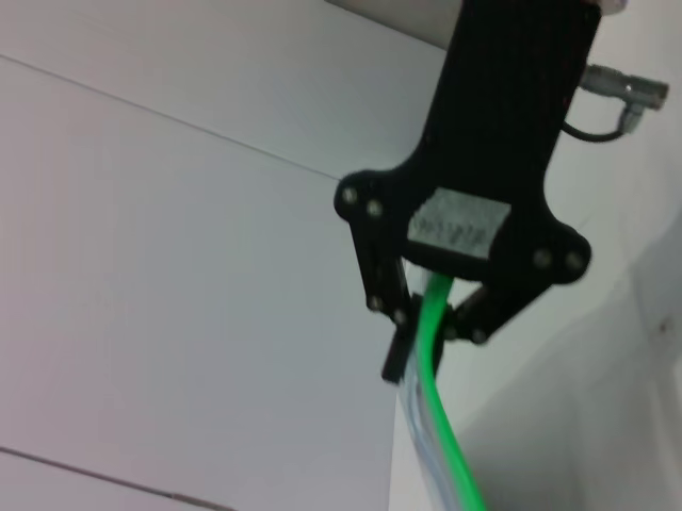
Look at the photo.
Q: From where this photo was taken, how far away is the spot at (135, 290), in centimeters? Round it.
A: Around 56 cm.
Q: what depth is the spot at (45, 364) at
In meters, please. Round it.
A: Around 0.49 m.
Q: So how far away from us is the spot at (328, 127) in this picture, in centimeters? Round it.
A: Around 81 cm.
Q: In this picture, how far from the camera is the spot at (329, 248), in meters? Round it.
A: Around 0.68 m.
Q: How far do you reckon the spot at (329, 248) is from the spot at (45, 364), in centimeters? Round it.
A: Around 30 cm.
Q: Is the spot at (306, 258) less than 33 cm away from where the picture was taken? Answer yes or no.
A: No.
